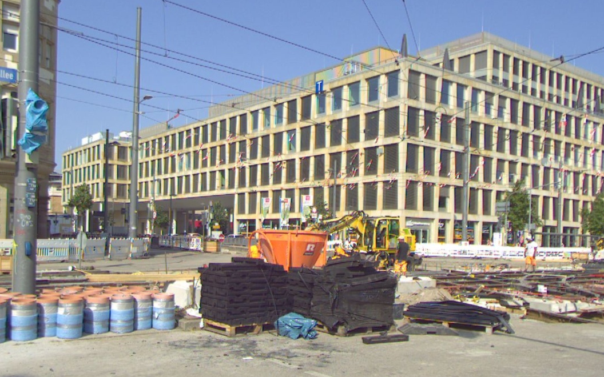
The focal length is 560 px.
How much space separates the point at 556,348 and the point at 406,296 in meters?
4.17

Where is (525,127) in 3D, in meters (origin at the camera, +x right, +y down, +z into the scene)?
(28.25, -7.37, 76.93)

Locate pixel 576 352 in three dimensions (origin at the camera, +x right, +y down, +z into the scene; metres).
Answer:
(3.38, 1.98, 7.30)

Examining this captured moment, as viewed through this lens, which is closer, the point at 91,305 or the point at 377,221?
the point at 91,305

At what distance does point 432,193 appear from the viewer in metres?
63.9

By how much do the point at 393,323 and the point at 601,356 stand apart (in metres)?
2.85

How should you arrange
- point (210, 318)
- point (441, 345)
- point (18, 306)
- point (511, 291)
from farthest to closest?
point (511, 291), point (210, 318), point (441, 345), point (18, 306)

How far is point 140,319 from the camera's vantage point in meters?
7.95

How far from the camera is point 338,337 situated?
25.3 ft

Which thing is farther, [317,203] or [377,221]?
[317,203]

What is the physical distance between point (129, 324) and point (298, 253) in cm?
420

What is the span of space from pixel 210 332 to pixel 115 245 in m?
22.9

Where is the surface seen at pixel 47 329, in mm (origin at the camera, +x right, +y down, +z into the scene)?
(-3431, 1824, 7136)

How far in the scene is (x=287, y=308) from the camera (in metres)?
8.31

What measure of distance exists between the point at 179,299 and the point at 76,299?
204 cm

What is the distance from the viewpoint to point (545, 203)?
79.8 m

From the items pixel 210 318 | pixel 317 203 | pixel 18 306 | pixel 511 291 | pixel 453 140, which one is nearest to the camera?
pixel 18 306

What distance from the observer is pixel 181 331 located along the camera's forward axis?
7692 mm

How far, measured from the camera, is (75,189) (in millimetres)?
63388

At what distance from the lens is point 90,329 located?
24.3ft

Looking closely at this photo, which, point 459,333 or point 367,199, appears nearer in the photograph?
point 459,333

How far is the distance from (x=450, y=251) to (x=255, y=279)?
39.6 meters

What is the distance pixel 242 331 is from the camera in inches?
308
